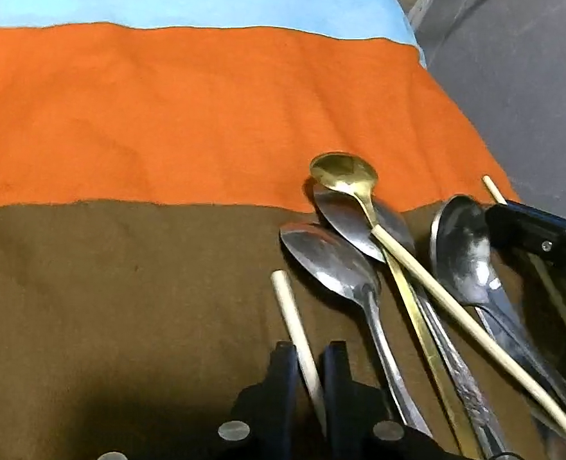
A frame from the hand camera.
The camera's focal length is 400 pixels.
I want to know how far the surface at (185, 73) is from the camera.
20.0 cm.
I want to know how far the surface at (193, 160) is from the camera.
16.5 cm.
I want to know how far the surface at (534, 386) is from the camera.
12.7 cm.
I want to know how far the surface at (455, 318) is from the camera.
13.7 cm.
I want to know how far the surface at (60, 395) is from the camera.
9.7 cm.
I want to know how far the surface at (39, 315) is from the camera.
11.0 cm.
